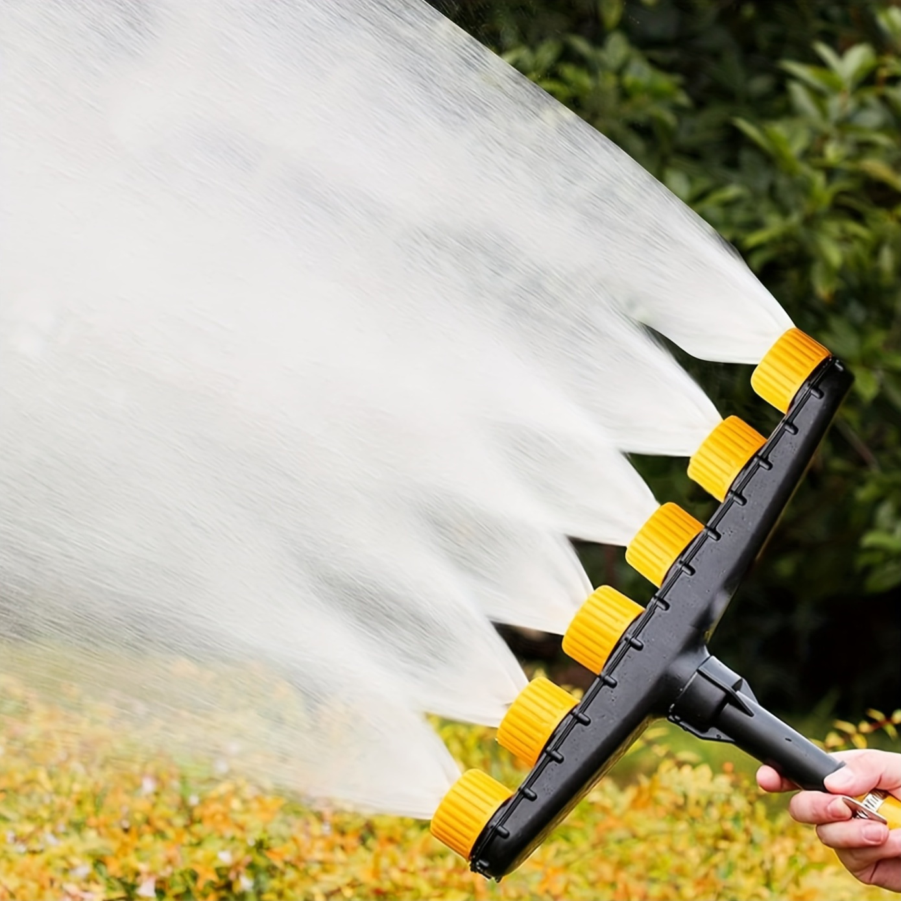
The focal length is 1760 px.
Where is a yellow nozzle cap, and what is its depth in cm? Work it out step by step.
Location: (467, 810)
Opposite edges: (444, 843), (490, 777)
Apparent span = √((490 − 444)² + (843 − 777)²) = 80 px
Physical span ≈ 4.4 cm
Depth = focal length × physical span / apparent span = 1760 × 4.4 / 80 = 96.8 cm
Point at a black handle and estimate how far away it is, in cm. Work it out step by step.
Location: (776, 744)
Opposite edges: (722, 709), (826, 776)
Apparent span = √((826 − 722)² + (776 − 709)²) = 124 px
Physical span ≈ 6.9 cm
Depth = focal length × physical span / apparent span = 1760 × 6.9 / 124 = 97.9 cm
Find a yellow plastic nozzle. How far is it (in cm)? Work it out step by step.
Location: (599, 627)
Opposite edges: (576, 660), (622, 594)
Apparent span = √((622 − 576)² + (660 − 594)²) = 80 px
Physical span ≈ 4.4 cm
Depth = focal length × physical span / apparent span = 1760 × 4.4 / 80 = 96.8 cm
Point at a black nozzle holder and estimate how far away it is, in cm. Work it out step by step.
Location: (680, 650)
Opposite edges: (499, 877), (852, 379)
Apparent span = √((852 − 499)² + (877 − 379)²) = 610 px
Physical span ≈ 33.2 cm
Depth = focal length × physical span / apparent span = 1760 × 33.2 / 610 = 95.8 cm
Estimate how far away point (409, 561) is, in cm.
104.7
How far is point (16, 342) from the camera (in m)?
1.033
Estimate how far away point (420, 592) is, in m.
1.043
